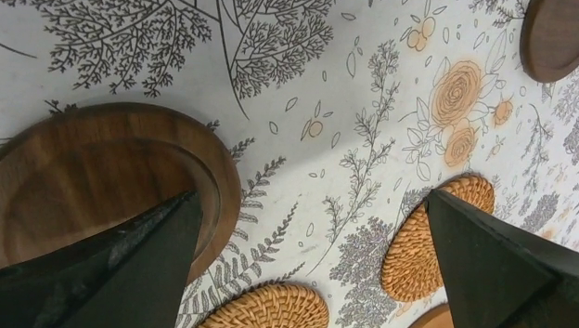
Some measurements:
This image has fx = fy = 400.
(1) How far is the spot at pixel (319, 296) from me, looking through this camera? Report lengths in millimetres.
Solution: 235 millimetres.
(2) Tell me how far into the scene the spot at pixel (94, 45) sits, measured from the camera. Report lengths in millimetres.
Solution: The spot at pixel (94, 45) sits about 120 millimetres away.
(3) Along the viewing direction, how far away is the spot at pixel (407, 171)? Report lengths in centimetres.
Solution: Roughly 22.7 centimetres.
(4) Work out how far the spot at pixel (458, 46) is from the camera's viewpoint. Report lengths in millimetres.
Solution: Depth: 198 millimetres.
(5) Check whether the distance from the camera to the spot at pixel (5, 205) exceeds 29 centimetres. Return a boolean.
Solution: False
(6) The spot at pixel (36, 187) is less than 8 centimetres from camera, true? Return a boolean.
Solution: False
